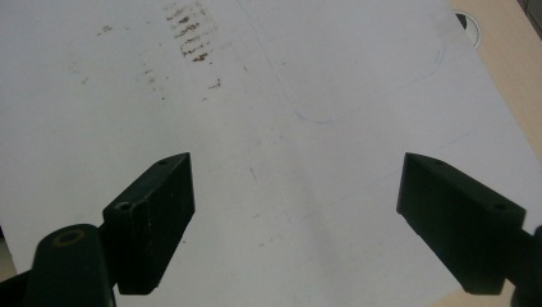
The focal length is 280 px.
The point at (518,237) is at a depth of 6.4 centimetres.
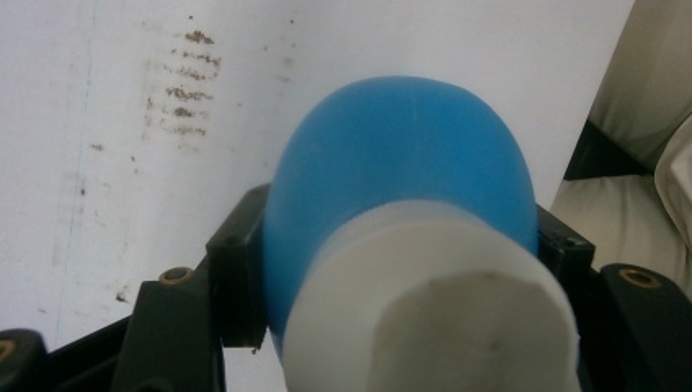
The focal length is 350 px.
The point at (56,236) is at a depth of 23.2 centimetres.
